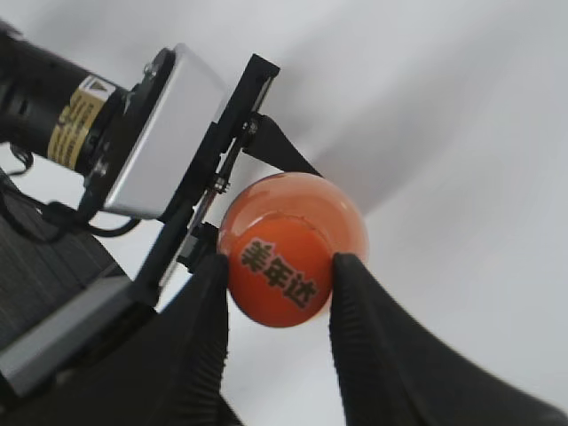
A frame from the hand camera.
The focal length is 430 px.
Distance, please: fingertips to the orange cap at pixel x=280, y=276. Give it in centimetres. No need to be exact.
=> 1 cm.
